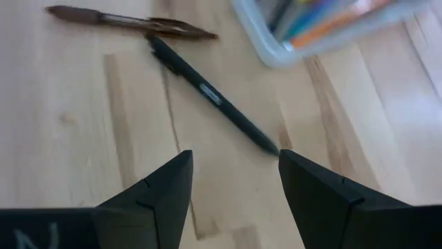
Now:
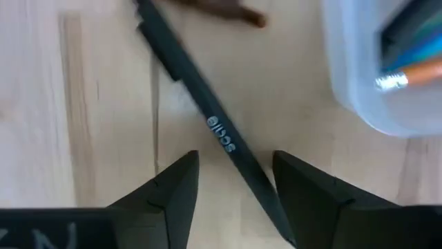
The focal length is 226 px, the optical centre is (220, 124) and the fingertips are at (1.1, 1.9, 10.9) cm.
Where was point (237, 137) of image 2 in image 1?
[221, 96]
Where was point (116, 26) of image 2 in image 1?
[138, 55]
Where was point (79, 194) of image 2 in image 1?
[123, 172]
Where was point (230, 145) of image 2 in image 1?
[218, 99]
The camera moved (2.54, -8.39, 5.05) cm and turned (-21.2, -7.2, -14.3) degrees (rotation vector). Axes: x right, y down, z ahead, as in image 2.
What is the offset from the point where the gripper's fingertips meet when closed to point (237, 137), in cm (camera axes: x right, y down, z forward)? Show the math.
Same point in image 1: (221, 96)
Lens distortion: small
Without the rotation = (221, 96) rotated by (21.2, 7.2, 14.3) degrees = (271, 8)
Disparity in y = 8 - 137 = -129 px
Pixels from centre = 8 - 124 = -116 px
Depth = (focal length × move down - pixels from centre × move ahead) / disparity = (226 × (-8.39) - (-116) × 5.05) / (-129) = (-1896.14 - (-585.8)) / (-129) = -1310.34 / (-129) = 10.2 cm
Right of the camera = (x - centre x) × depth / focal length = (237 - 220) × 10.2 / 226 = 0.8 cm
Down from the camera = (y - centre y) × depth / focal length = (137 - 124) × 10.2 / 226 = 0.6 cm
From the fingertips = (right, down, depth) - fingertips = (0.8, 0.6, 10.2) - (1.1, 1.9, 10.9) = (-0.3, -1.3, -0.7) cm
Is that point where the fingertips would close? maybe
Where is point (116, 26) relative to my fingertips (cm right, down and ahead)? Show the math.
Same point in image 1: (138, 55)
Lens distortion: small
Without the rotation = (138, 55) rotated by (21.2, 7.2, 14.3) degrees = (189, -68)
Disparity in y = -68 - 26 = -94 px
Pixels from centre = -68 - 124 = -192 px
Depth = (focal length × move down - pixels from centre × move ahead) / disparity = (226 × (-8.39) - (-192) × 5.05) / (-94) = (-1896.14 - (-969.6)) / (-94) = -926.54 / (-94) = 9.9 cm
Right of the camera = (x - centre x) × depth / focal length = (116 - 220) × 9.9 / 226 = -4.6 cm
Down from the camera = (y - centre y) × depth / focal length = (26 - 124) × 9.9 / 226 = -4.3 cm
From the fingertips = (right, down, depth) - fingertips = (-4.6, -4.3, 9.9) - (1.1, 1.9, 10.9) = (-5.7, -6.2, -1.0) cm
Is that point where the fingertips would close? no
